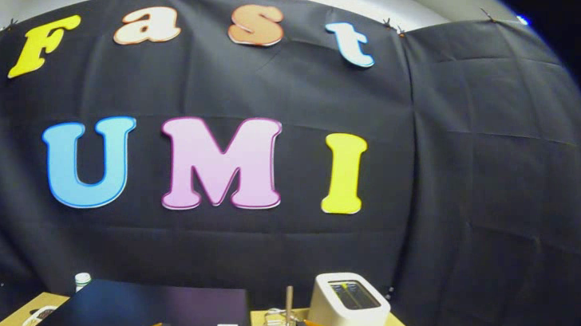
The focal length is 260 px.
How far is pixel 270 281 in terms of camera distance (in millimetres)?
774

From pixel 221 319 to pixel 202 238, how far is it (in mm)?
456

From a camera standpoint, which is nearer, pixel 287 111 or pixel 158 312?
pixel 158 312

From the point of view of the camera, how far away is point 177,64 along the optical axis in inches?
29.60

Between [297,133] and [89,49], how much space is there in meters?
0.823

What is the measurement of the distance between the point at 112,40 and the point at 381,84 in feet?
3.414

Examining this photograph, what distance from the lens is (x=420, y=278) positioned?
2.916ft

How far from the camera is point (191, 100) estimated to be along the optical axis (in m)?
0.755

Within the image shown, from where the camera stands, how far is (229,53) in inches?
32.09

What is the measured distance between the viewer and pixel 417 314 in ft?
2.742

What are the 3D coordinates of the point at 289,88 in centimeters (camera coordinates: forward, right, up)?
(87.0, 0.6, 29.7)

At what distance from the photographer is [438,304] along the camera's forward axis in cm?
78.1

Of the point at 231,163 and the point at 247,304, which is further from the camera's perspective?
the point at 231,163

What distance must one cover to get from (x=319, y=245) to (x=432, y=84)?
0.931 m

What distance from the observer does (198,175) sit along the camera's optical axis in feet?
2.413

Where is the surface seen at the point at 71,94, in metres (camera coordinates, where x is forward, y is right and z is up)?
(0.618, -0.682, 0.321)

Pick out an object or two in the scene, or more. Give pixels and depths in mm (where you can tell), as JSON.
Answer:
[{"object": "white-capped bottle", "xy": [83, 280]}, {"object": "white pop-up toaster", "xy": [349, 304], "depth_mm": 436}, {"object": "black toaster oven", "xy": [194, 313], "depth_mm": 300}]

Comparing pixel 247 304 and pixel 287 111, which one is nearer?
pixel 247 304
